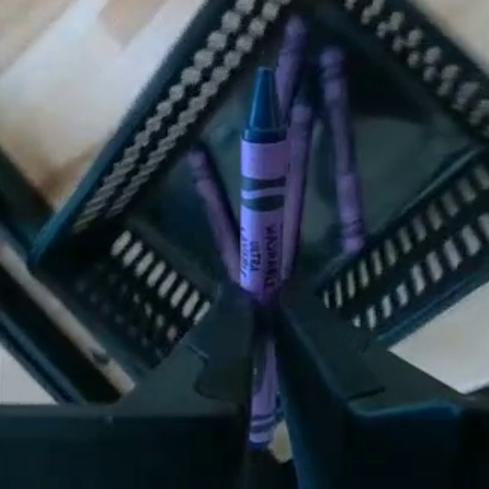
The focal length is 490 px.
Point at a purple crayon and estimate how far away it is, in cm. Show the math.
Position in the image: (331, 58)
Opposite edges: (330, 47), (355, 250)
Span in pixels = √((355 - 330)² + (250 - 47)²) = 205 px
True span ≈ 7.6 cm
Depth = focal length · true span / span in pixels = 490 · 7.6 / 205 = 18.2 cm
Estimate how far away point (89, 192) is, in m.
0.169
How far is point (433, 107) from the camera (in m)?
0.167
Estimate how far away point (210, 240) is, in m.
0.212
